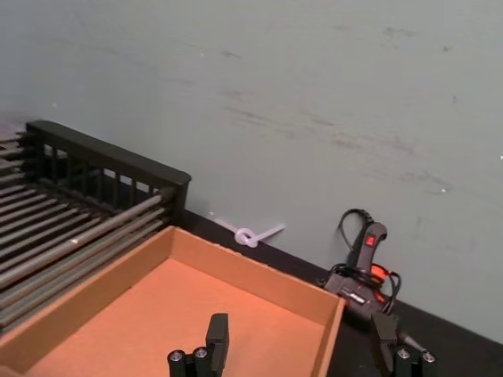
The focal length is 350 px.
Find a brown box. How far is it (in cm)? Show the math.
Position in the image: (94, 349)
Opposite edges: (19, 327), (338, 327)
Size in pixels = 338 - 19 = 319 px
True size: about 23.8 cm
Depth = focal length * true size / size in pixels = 350 * 23.8 / 319 = 26.1 cm
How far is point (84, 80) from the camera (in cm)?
49.6
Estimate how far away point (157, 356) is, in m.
0.281
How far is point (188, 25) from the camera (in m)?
0.411
